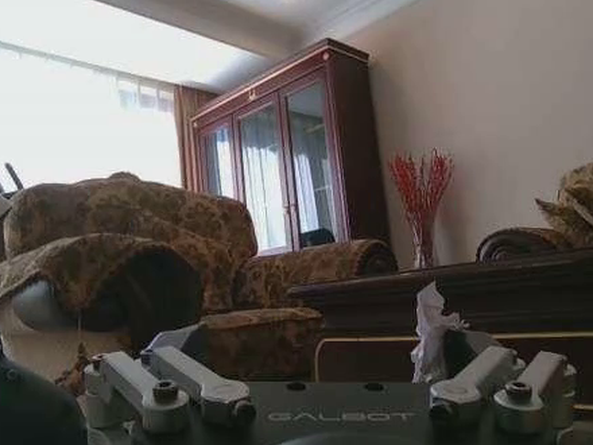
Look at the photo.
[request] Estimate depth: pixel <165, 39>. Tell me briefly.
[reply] About 12ft.
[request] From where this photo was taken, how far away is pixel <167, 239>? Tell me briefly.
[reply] Roughly 6ft from the viewpoint.
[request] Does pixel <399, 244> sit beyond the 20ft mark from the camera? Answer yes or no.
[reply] No.
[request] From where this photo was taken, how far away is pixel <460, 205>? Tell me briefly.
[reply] Maybe 10ft.
